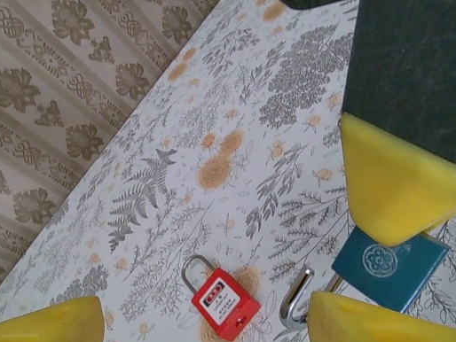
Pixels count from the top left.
[INFO] depth to the small red padlock at pixel <227, 307> (cm): 27.1
[INFO] the small red padlock at pixel <227, 307> physical width (cm): 4.0
